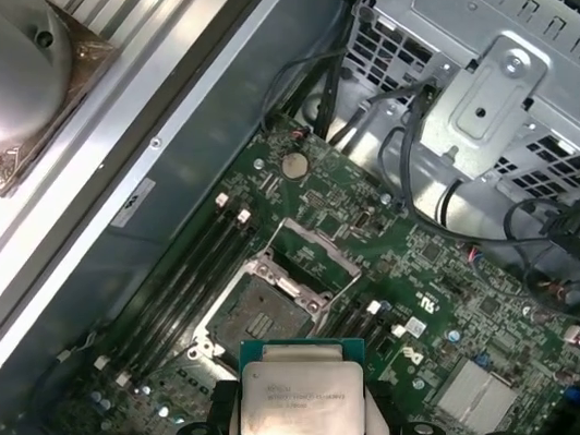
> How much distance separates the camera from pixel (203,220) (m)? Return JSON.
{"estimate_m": 0.330}
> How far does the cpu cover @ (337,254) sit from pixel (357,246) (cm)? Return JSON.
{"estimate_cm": 1.6}
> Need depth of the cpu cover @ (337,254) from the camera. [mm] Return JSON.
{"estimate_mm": 328}
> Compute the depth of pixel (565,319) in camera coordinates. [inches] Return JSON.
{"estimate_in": 12.8}
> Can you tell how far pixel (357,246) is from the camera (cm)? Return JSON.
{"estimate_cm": 33.1}
